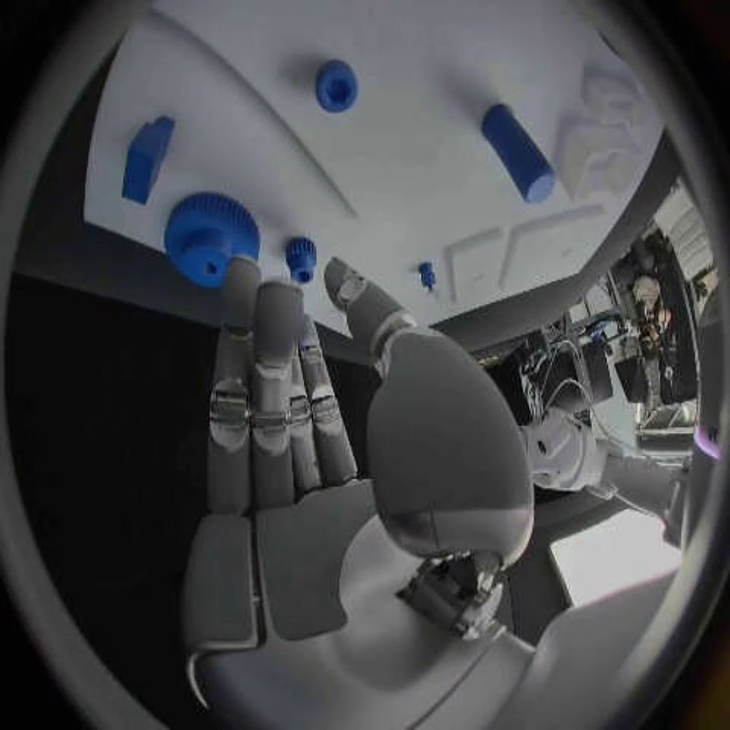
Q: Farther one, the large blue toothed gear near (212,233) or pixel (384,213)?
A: pixel (384,213)
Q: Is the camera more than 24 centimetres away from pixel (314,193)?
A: no
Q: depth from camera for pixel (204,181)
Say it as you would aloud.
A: seven centimetres
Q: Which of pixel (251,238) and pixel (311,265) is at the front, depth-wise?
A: pixel (251,238)
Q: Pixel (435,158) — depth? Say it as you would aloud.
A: eight centimetres
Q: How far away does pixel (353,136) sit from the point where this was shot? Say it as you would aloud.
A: seven centimetres
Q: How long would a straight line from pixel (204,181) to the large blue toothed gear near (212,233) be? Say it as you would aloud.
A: two centimetres
